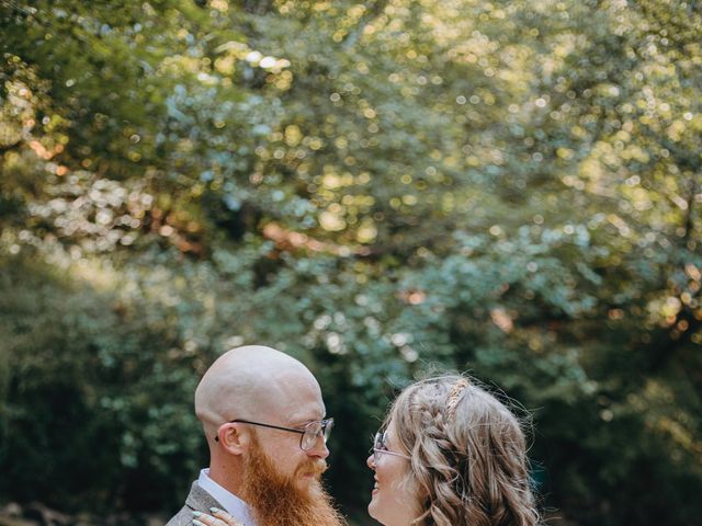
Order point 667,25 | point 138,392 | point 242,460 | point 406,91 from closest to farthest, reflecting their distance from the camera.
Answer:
point 242,460 < point 667,25 < point 138,392 < point 406,91

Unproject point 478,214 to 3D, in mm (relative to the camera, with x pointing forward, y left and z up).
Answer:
(8109, -1149, 439)

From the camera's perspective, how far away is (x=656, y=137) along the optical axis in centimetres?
618

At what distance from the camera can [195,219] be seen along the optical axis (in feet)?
25.6

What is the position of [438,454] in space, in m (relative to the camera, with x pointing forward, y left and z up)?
(2.36, -0.23, -0.50)

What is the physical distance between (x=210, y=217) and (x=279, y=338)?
5.35 feet

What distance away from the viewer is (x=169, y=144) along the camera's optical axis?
515 cm

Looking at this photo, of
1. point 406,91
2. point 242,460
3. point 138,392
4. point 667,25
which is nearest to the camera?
point 242,460

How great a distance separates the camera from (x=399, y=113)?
26.1 ft

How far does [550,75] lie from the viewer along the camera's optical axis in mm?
7336

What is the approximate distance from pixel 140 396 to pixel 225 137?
6.93 ft

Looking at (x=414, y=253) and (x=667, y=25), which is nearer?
(x=667, y=25)

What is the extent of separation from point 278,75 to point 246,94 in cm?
228

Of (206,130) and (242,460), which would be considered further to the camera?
(206,130)

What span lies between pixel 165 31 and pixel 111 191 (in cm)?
315

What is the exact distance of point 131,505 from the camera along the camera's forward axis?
7.02 metres

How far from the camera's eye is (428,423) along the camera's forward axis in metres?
2.43

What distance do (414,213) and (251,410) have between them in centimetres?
623

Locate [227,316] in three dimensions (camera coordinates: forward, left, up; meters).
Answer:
(6.74, 0.92, -0.40)

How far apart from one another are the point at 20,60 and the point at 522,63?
538cm

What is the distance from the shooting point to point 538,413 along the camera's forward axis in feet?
27.9

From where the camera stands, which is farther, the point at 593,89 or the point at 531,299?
the point at 531,299

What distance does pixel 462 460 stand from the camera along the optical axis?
7.75 ft
